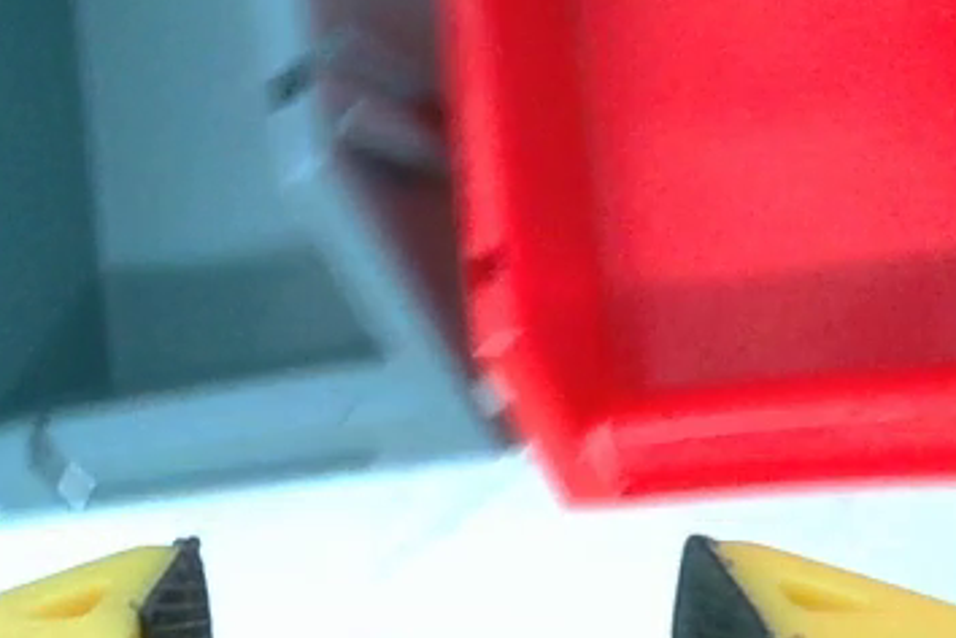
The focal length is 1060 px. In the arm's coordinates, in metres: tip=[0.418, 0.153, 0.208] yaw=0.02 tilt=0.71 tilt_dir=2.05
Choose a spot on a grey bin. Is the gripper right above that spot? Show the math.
Grey bin: at (193, 33)
Spot straight below the gripper: (683, 463)
Gap right in the picture ~ -0.156 m
Gap up in the picture ~ 0.131 m
Picture right, in the arm's axes = (cos(yaw), sin(yaw)) = (cos(0.02), sin(0.02)) = (1.000, 0.020)
Picture up, in the arm's axes = (-sin(yaw), cos(yaw)) = (-0.020, 1.000)
Move = gap right * picture right + gap up * picture up = -0.156 * (1.000, 0.020) + 0.131 * (-0.020, 1.000) = (-0.159, 0.128) m
Goal = tip + move = (0.418, 0.153) + (-0.159, 0.128) = (0.259, 0.281) m
Length of the move = sqrt((-0.159)**2 + 0.128**2) = 0.204 m
Lined up (within 0.02 m)? 0.204 >= 0.02, so no
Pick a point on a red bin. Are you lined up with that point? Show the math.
Red bin: at (787, 60)
Spot straight below the gripper: (683, 463)
Gap right in the picture ~ 0.026 m
Gap up in the picture ~ 0.100 m
Picture right, in the arm's axes = (cos(yaw), sin(yaw)) = (cos(0.02), sin(0.02)) = (1.000, 0.020)
Picture up, in the arm's axes = (-sin(yaw), cos(yaw)) = (-0.020, 1.000)
Move = gap right * picture right + gap up * picture up = 0.026 * (1.000, 0.020) + 0.100 * (-0.020, 1.000) = (0.024, 0.101) m
Goal = tip + move = (0.418, 0.153) + (0.024, 0.101) = (0.442, 0.254) m
Length of the move = sqrt(0.024**2 + 0.101**2) = 0.104 m
Lined up (within 0.02 m)? 0.104 >= 0.02, so no
